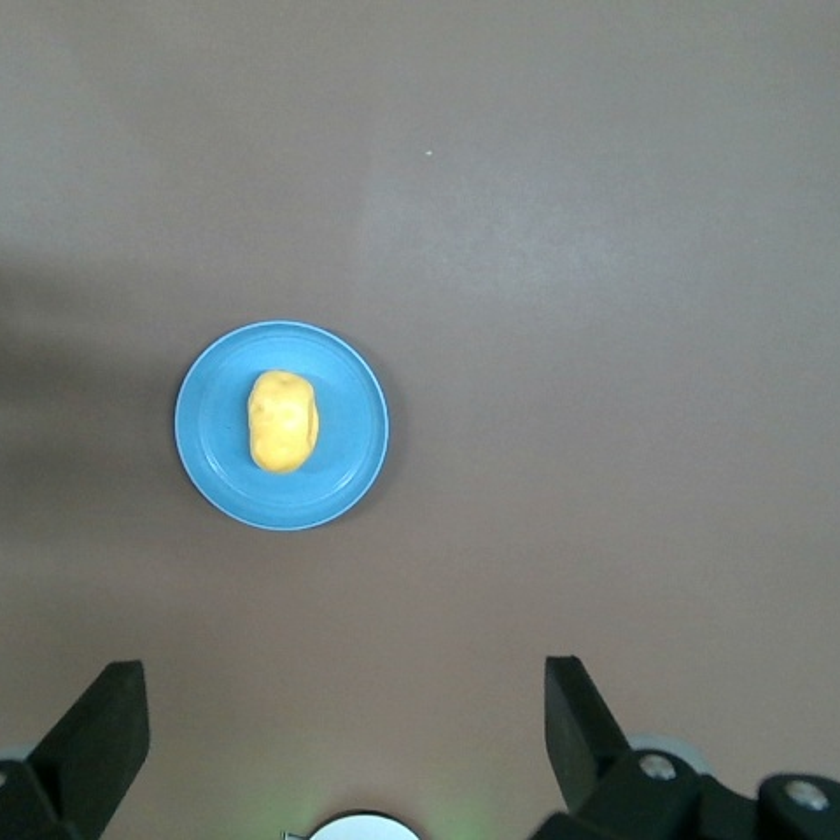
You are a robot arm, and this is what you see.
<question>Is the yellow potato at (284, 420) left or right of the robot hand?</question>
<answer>That's left.</answer>
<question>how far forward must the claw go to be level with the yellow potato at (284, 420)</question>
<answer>About 44.0 cm, forward only.</answer>
